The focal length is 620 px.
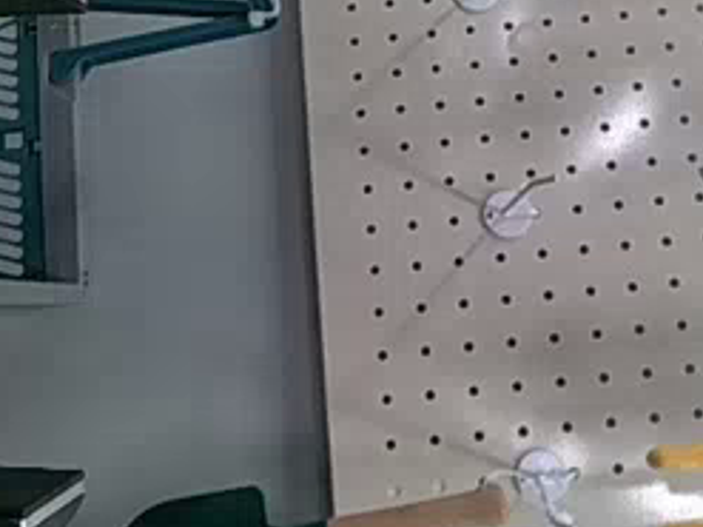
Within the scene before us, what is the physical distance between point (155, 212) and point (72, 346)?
4.55 inches

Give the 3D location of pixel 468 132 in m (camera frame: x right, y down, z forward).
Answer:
(0.084, -0.094, 0.436)

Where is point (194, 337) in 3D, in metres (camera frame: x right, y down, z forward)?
(-0.114, 0.054, 0.459)

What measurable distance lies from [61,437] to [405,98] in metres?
0.349

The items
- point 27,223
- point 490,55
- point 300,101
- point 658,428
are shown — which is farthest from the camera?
point 300,101

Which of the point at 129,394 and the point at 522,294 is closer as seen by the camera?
the point at 522,294

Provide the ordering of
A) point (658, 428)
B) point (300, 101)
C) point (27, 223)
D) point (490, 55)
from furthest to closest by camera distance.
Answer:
1. point (300, 101)
2. point (490, 55)
3. point (658, 428)
4. point (27, 223)

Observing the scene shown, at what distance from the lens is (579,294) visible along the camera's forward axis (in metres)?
0.411

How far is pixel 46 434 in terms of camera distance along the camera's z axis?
1.504ft

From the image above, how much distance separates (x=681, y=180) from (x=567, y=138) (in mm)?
84

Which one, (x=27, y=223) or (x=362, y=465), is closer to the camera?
(x=27, y=223)

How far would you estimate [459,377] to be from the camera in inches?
16.11

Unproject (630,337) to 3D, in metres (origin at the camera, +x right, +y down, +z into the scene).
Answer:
(0.187, 0.050, 0.404)

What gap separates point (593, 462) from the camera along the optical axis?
39.4 cm

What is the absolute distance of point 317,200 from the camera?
1.434 ft

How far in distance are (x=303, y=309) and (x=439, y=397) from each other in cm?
11.8

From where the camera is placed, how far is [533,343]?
408mm

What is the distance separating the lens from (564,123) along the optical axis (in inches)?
16.95

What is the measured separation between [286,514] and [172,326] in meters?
0.157

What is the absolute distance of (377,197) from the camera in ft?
1.422

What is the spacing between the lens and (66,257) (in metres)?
0.322

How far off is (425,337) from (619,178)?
0.579ft
